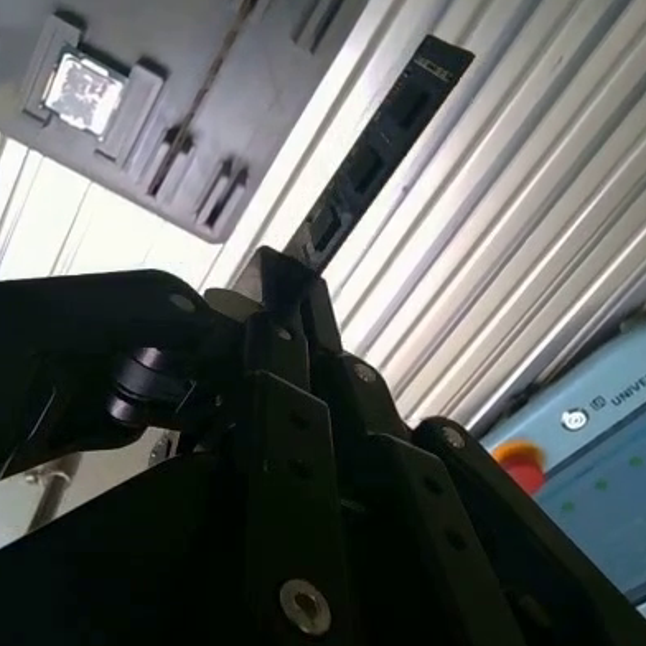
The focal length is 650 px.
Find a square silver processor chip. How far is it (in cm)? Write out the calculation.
Position in the image: (84, 93)
Endpoints: (51, 77), (116, 109)
Apparent span = √((116 − 51)² + (109 − 77)²) = 72 px
Physical span ≈ 3.7 cm
Depth = focal length × physical span ÷ apparent span = 650 × 3.7 ÷ 72 = 33.4 cm
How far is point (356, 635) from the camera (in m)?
0.063
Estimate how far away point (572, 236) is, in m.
0.393
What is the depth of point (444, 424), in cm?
11.8
